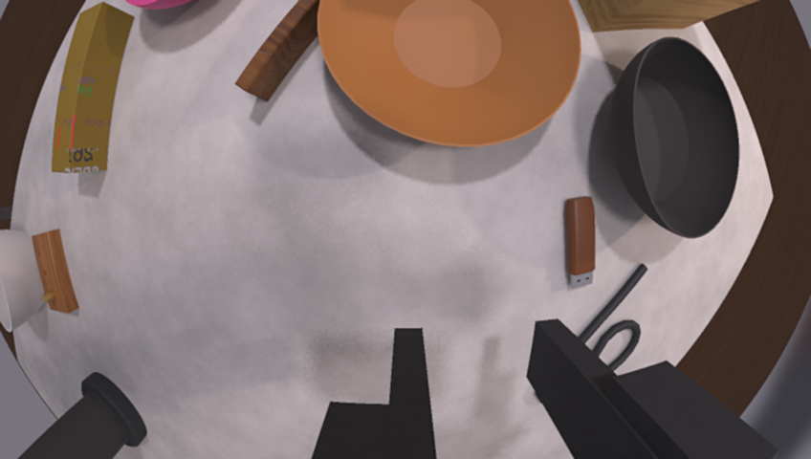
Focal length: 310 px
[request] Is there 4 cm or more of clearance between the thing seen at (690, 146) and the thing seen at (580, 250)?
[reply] nope
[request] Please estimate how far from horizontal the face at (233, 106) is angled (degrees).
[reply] 0°
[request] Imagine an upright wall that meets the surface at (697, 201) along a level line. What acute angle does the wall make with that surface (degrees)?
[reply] 24°
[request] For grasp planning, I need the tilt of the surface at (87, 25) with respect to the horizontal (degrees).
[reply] 0°
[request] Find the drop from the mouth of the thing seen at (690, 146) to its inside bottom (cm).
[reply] 4 cm
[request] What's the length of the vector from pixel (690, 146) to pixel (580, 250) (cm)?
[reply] 12 cm
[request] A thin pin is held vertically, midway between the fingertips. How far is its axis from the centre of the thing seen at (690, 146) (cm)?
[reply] 15 cm
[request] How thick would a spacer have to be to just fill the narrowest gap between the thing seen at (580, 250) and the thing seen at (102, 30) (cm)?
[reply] 30 cm
